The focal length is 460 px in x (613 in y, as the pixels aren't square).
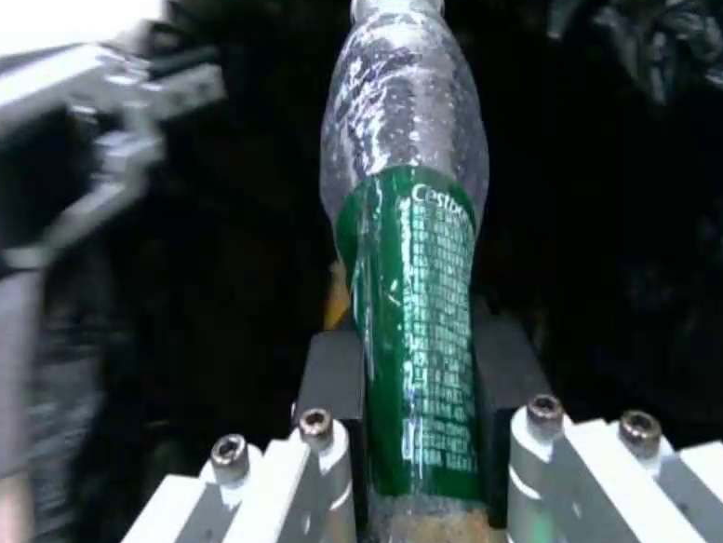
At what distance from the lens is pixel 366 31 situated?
14.6 centimetres

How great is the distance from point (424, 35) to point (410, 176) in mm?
45

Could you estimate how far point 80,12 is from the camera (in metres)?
0.438

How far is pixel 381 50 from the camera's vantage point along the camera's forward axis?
0.459 feet

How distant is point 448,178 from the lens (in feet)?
0.400

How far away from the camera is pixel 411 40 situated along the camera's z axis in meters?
0.141

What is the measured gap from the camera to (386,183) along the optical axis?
0.393ft

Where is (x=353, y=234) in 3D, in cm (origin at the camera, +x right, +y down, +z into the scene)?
(-0.2, -0.7, 12.3)

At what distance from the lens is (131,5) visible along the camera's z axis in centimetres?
45.7

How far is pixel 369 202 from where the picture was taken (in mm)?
121

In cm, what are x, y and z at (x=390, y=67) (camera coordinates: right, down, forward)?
(0.9, -4.6, 13.7)

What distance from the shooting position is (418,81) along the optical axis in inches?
5.25

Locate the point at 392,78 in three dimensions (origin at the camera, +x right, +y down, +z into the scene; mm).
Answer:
(9, -42, 134)
